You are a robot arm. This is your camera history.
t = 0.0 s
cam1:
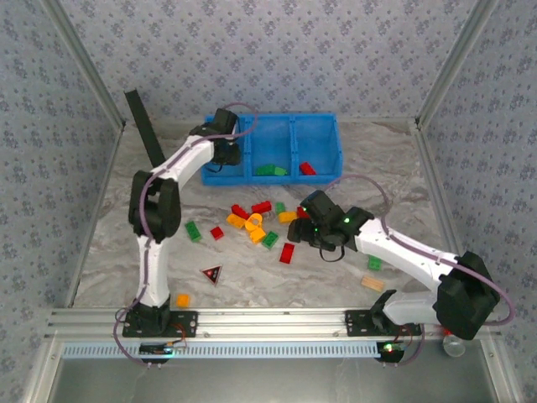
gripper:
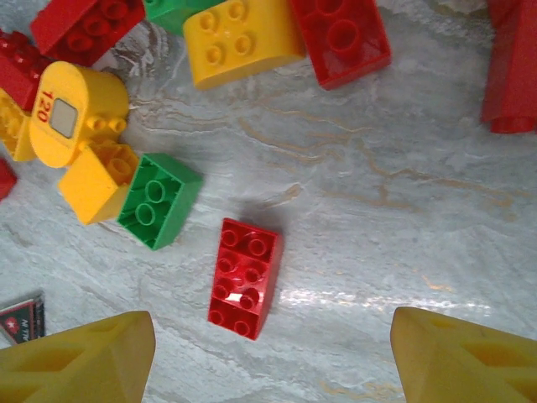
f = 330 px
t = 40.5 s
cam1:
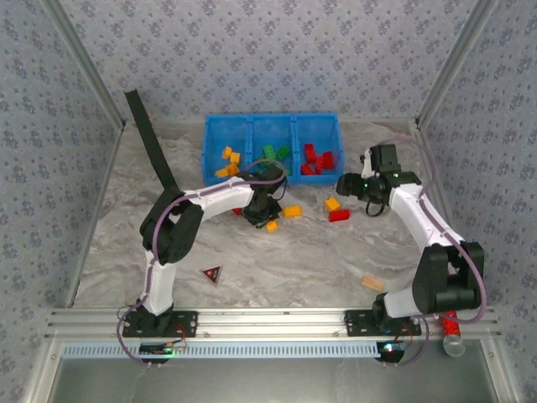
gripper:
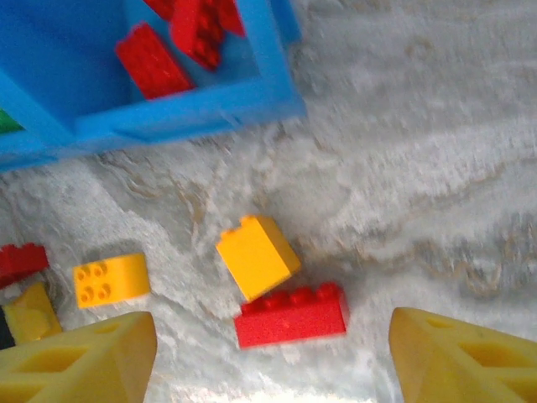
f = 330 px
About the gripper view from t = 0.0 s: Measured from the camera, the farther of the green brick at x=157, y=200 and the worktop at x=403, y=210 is the green brick.
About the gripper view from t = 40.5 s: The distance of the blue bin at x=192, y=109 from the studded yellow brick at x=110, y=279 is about 141 millimetres.
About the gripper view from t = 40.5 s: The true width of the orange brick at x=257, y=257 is 40 millimetres.
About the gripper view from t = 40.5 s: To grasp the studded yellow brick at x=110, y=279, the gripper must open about 33 millimetres.
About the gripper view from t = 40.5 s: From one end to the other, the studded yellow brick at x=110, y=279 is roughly 56 millimetres.
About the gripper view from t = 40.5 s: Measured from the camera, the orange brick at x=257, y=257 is 190 millimetres away.
